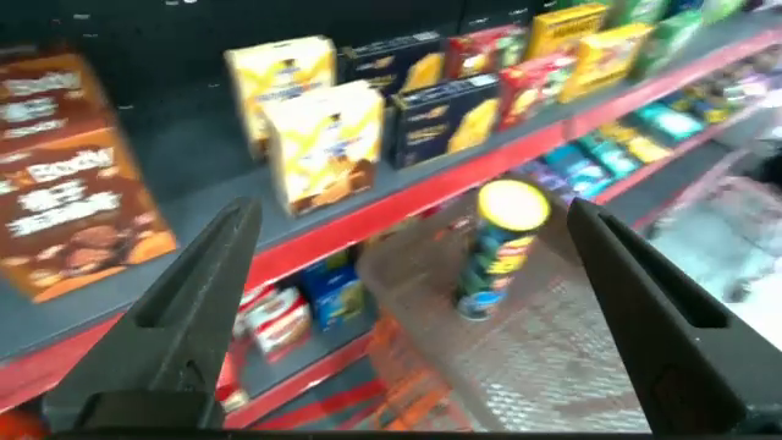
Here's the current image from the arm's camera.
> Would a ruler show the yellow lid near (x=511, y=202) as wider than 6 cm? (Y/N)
Y
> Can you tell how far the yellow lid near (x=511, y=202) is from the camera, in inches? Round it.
Around 17 in.
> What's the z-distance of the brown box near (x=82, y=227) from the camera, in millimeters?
368 mm, roughly.
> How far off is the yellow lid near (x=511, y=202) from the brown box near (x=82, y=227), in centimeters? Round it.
Straight line: 42 cm.
